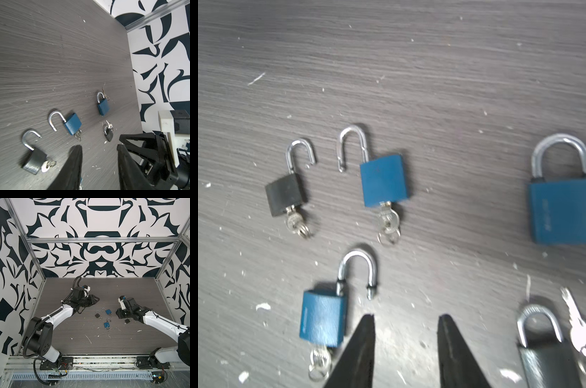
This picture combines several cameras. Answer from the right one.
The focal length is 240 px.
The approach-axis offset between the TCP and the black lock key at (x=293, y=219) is 5 inches.
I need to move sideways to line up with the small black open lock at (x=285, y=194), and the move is 4 inches to the left.
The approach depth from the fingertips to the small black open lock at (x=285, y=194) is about 5 inches.
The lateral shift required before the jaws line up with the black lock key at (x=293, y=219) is 4 inches to the left.
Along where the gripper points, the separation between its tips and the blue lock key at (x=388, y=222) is 4 inches.
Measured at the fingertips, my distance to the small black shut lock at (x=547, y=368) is 5 inches.
